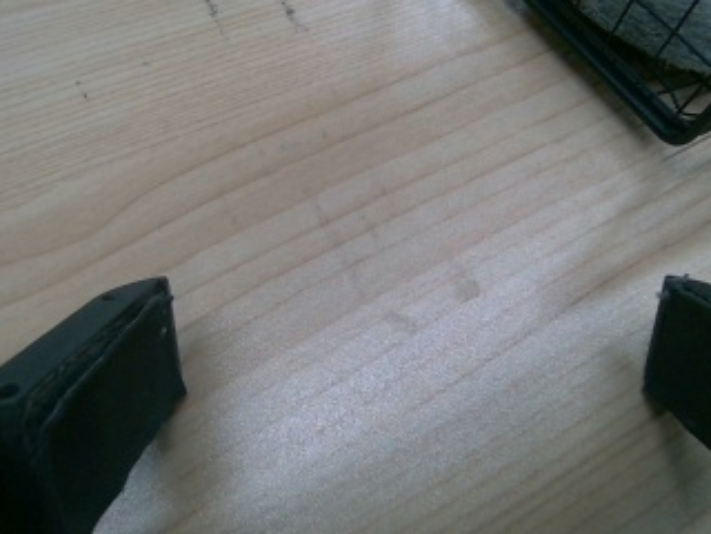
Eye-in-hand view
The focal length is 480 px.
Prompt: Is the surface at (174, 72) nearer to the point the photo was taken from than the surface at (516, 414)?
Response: no

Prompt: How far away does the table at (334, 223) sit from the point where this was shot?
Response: 0.113 metres

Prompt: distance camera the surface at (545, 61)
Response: 0.136 metres

